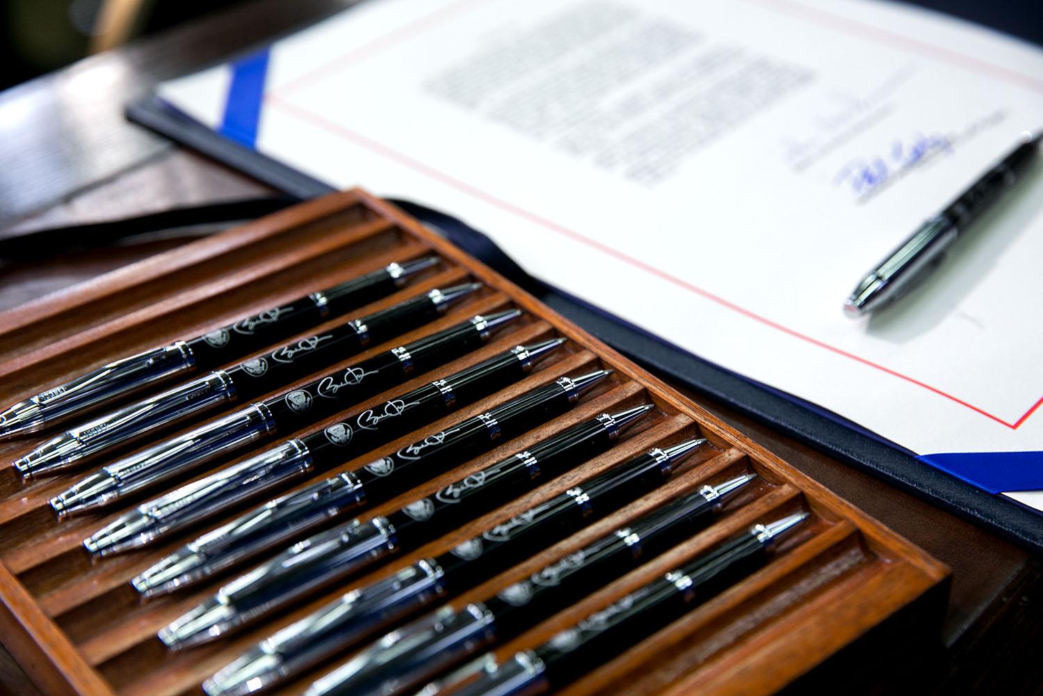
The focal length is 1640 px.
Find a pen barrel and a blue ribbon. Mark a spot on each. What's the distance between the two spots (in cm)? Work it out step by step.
Pen barrel: at (329, 346), depth ≈ 43.2 cm
Blue ribbon: at (245, 99), depth ≈ 60.2 cm
Offset across the image ≈ 10.4 cm
Depth offset = 60.2 - 43.2 = 17.0 cm
Total distance = √(offset across the image² + depth offset²) = √(10.4² + 17.0²) = 19.9 cm
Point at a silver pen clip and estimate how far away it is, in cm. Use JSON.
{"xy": [252, 534], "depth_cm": 37.7}
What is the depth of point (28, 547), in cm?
38.0
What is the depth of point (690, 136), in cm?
56.8
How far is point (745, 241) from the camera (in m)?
0.51
